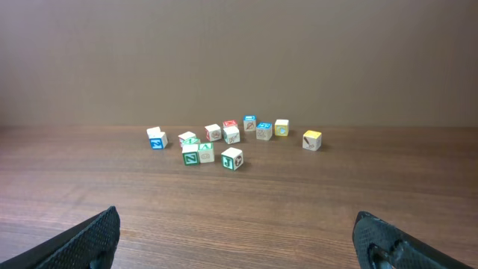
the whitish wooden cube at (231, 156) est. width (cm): 4.2
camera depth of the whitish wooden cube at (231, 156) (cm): 45.5
